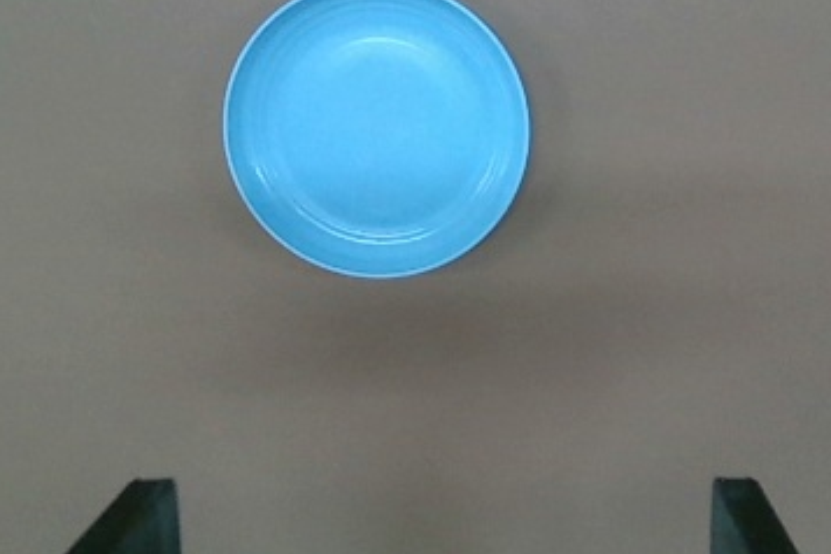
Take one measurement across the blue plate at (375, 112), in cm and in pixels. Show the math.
Actual span: about 19.8 cm
Opposite edges: (224, 128), (529, 128)
Span in the image = 529 - 224 = 305 px
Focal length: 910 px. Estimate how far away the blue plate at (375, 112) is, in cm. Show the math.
Depth = focal length * actual span / span in the image = 910 * 19.8 / 305 = 59.1 cm
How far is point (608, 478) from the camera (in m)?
0.666
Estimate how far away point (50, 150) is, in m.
0.606
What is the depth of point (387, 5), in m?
0.582
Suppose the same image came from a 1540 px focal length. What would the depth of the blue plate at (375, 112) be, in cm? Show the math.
Depth = focal length * actual span / span in the image = 1540 * 19.8 / 305 = 100.0 cm
